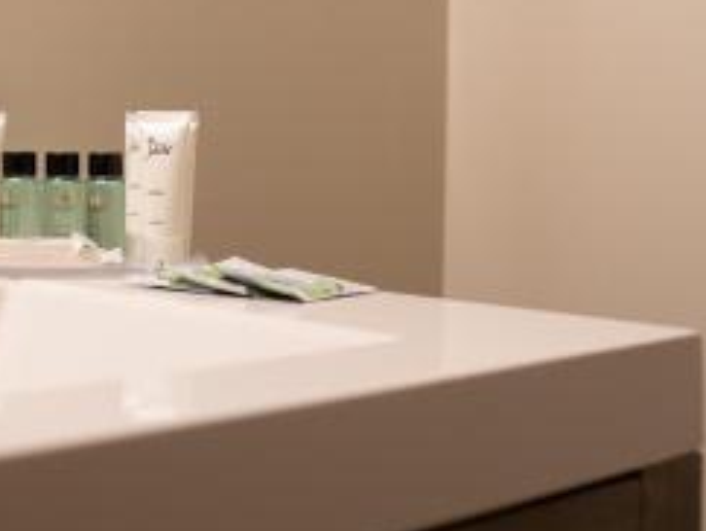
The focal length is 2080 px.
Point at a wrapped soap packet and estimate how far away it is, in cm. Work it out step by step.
Location: (290, 281)
Endpoints: (220, 269), (371, 290)
Size in the image = sqrt((371 - 220)^2 + (290 - 269)^2) = 152 px
Physical size ≈ 7.7 cm
Distance from the camera = focal length * physical size / size in the image = 2080 * 7.7 / 152 = 105.4 cm
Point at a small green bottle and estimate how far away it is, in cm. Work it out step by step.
Location: (106, 199)
Endpoints: (103, 153), (109, 246)
Size in the image = sqrt((109 - 103)^2 + (246 - 153)^2) = 93 px
Physical size ≈ 5.3 cm
Distance from the camera = focal length * physical size / size in the image = 2080 * 5.3 / 93 = 118.5 cm
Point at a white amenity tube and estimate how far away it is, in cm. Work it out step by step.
Location: (158, 185)
Endpoints: (156, 266), (164, 112)
Size in the image = sqrt((164 - 156)^2 + (266 - 112)^2) = 154 px
Physical size ≈ 8.7 cm
Distance from the camera = focal length * physical size / size in the image = 2080 * 8.7 / 154 = 117.5 cm
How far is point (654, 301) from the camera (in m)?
1.40
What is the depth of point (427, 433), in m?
0.83
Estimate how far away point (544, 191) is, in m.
1.47
